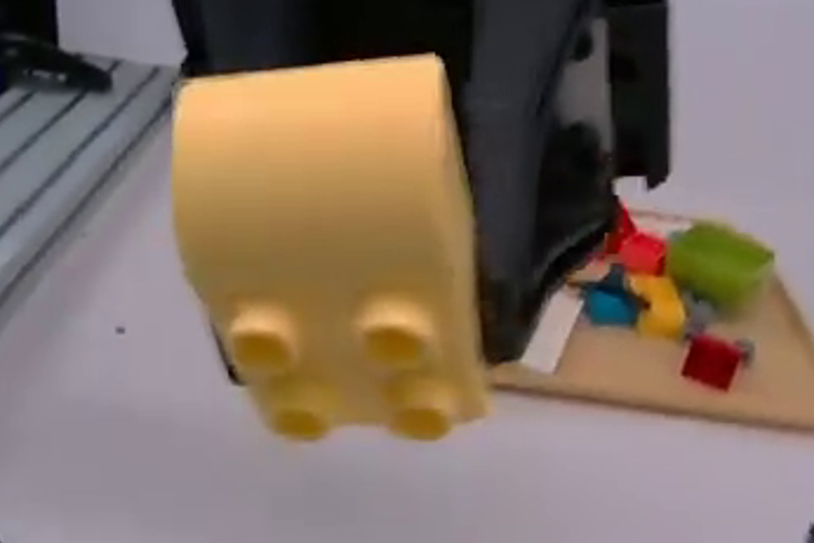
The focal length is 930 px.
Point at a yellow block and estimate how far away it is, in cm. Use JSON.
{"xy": [321, 196], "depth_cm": 10.3}
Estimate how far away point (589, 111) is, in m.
0.164
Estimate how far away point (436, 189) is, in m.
0.101
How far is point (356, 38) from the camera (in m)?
0.181
